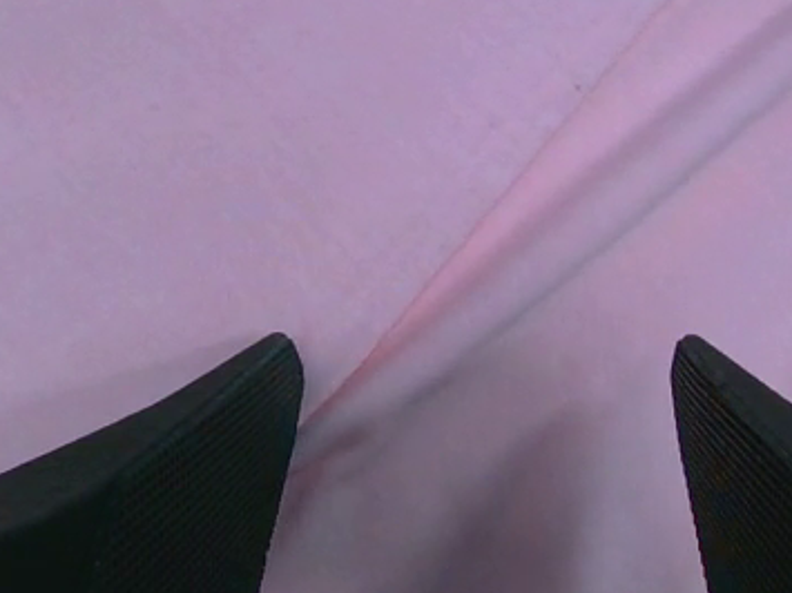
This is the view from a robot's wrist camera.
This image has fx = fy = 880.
Measured from the fingertips, the pink cloth seen at (483, 50) is 0.08 m away.
